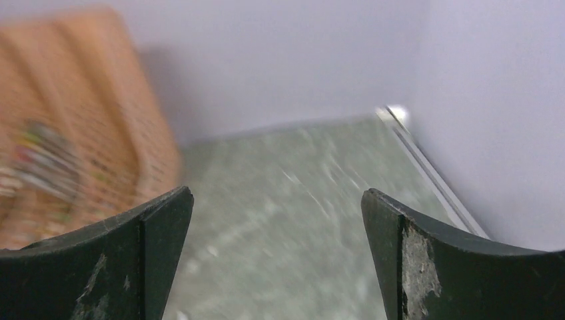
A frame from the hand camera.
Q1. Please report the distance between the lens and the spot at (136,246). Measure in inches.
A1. 3.8 inches.

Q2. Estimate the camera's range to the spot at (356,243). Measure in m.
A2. 0.391 meters.

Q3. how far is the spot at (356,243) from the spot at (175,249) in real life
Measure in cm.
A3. 30.8 centimeters.

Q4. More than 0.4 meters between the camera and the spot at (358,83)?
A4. Yes.

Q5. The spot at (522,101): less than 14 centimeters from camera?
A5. No.

